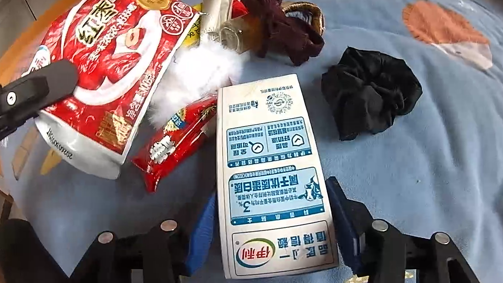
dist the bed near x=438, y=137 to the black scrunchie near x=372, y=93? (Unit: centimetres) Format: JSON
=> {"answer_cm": 6.4}
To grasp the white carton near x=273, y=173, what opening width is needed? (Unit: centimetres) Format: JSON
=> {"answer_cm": 5.1}
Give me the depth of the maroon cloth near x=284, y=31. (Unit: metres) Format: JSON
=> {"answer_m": 0.171}
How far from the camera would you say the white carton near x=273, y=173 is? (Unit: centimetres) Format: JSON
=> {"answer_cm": 10.5}
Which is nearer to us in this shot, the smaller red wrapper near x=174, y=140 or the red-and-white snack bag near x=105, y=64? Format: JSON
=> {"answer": "red-and-white snack bag"}
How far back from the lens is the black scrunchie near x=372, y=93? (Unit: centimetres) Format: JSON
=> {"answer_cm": 12.7}
